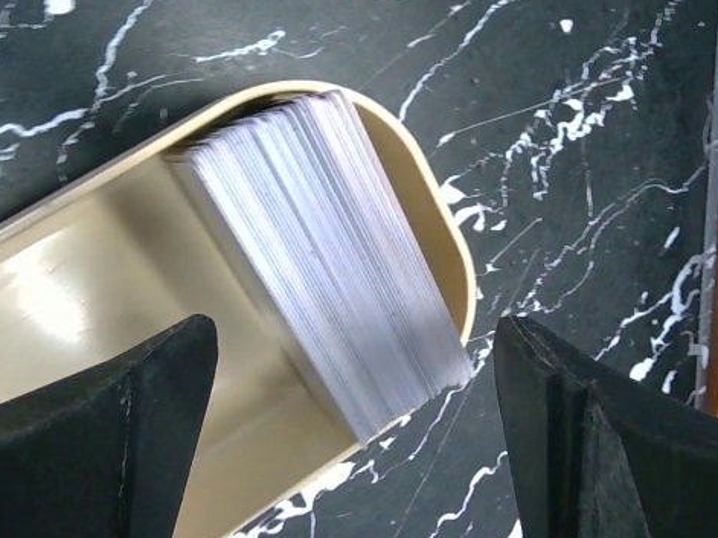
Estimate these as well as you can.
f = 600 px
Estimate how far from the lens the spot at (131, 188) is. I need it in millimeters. 177 millimeters
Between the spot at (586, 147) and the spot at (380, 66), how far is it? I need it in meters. 0.09 meters
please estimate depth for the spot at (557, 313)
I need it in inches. 9 inches
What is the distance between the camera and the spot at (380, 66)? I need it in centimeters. 19 centimeters
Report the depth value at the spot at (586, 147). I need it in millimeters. 224 millimeters
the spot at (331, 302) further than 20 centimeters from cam no
